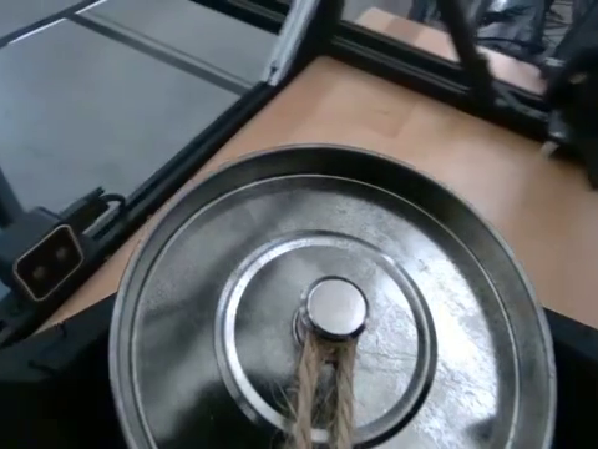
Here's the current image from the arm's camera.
Point to the metal lid.

(333,311)

Give the depth of point (156,353) relative to the camera.

Seen from the camera, point (156,353) lies at a depth of 7.4 cm.

